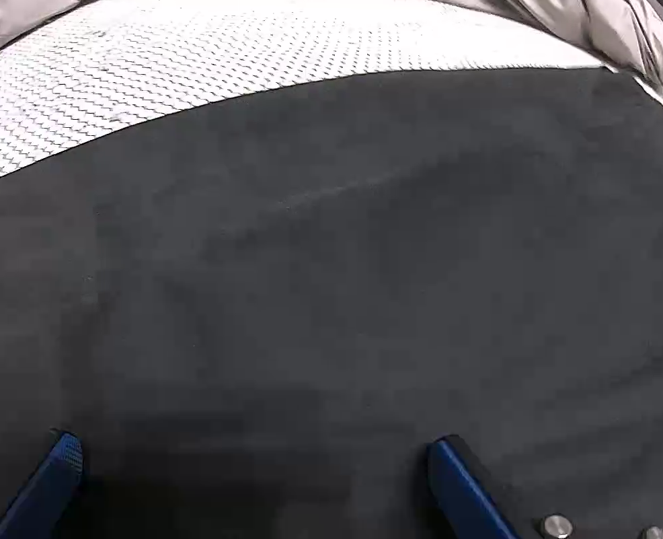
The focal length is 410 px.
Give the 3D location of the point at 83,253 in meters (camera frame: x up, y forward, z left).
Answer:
(0.008, 0.138, 0.093)

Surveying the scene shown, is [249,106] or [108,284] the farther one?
[249,106]

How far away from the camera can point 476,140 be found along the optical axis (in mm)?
221

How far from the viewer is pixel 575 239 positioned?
0.612ft

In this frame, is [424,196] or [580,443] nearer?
[580,443]

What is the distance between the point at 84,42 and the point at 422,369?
363mm

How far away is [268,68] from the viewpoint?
262 mm

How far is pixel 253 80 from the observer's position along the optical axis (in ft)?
0.805

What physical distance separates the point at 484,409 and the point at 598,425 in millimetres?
55

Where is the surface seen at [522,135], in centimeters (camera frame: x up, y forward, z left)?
(8.8, 23.8, -12.5)

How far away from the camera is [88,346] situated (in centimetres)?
11.7

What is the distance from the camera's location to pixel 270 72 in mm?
257

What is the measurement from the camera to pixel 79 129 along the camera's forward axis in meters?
0.190

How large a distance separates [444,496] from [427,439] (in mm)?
22

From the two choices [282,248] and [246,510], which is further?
[282,248]

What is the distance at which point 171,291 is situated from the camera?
13.5 cm

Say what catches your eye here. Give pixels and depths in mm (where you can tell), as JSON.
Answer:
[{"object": "dark flat fabric pants", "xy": [332, 270], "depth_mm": 150}, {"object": "white textured mattress", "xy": [62, 89]}]

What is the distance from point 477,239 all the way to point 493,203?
0.097 feet
